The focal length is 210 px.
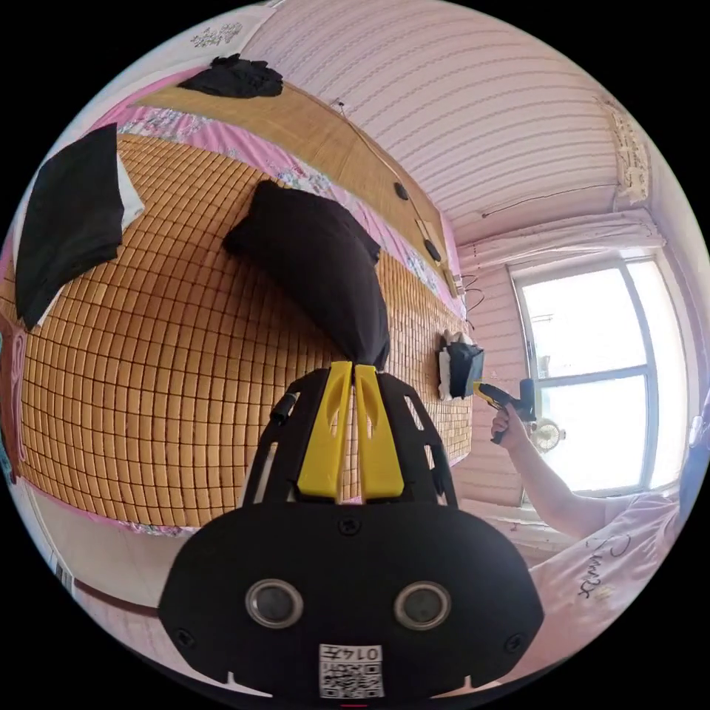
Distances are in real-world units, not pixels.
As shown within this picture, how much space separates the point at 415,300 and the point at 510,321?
124.5 cm

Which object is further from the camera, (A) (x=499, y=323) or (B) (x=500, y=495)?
(A) (x=499, y=323)

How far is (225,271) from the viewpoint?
12.36 inches

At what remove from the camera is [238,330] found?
1.083 feet

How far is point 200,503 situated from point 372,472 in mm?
366

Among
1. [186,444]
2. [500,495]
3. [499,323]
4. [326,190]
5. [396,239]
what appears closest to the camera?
[186,444]

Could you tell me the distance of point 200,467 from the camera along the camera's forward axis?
25.1cm

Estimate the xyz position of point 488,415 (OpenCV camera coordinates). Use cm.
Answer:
(104.8, 41.1, 144.2)

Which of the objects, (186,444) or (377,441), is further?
(186,444)

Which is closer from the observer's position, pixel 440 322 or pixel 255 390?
pixel 255 390

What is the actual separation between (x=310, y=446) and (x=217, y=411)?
30.3 centimetres

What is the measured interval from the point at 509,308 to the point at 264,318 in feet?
6.14

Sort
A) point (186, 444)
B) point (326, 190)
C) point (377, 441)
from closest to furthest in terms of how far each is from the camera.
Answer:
1. point (377, 441)
2. point (186, 444)
3. point (326, 190)

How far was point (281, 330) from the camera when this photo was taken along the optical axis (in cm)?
39.1

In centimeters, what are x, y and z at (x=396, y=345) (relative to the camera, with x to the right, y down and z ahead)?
(12.4, -6.0, 65.6)

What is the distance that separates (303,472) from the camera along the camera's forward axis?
6.4 centimetres

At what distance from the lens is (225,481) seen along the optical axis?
276 mm

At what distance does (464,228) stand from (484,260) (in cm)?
35.3

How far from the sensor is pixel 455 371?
0.80m

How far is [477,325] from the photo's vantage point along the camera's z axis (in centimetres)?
165.3

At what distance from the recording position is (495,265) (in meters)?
1.51

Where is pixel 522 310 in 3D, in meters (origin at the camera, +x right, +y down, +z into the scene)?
(1.447, -0.467, 1.449)

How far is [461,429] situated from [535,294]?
150.7 centimetres
